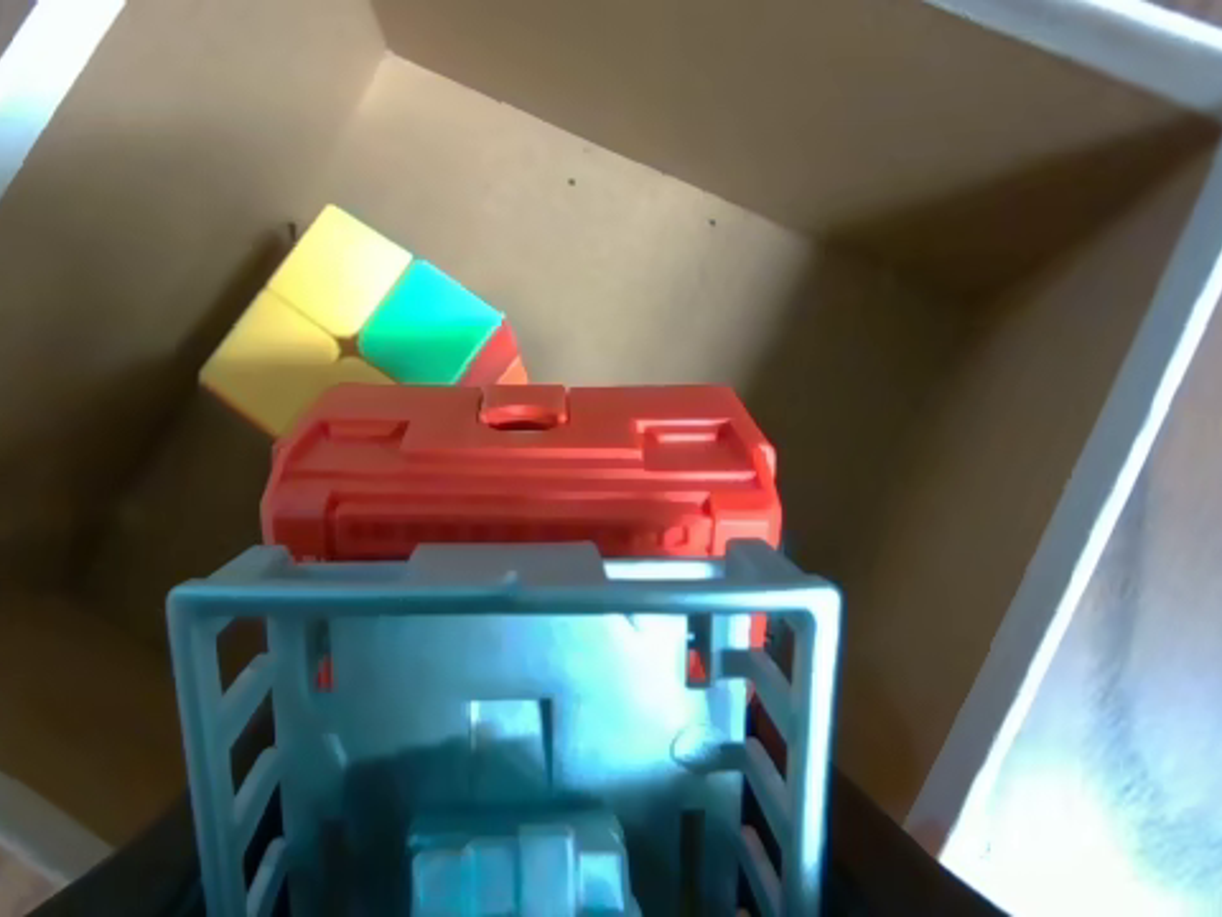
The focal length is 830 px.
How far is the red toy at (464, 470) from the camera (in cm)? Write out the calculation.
Actual span ≈ 4.9 cm
Edge pixels: (270, 472), (774, 468)
Span in pixels = √((774 - 270)² + (472 - 468)²) = 504 px
Depth = focal length · actual span / span in pixels = 830 · 4.9 / 504 = 8.1 cm
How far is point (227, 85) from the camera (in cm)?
18.6
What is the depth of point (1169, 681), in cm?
19.6
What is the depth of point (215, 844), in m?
0.062
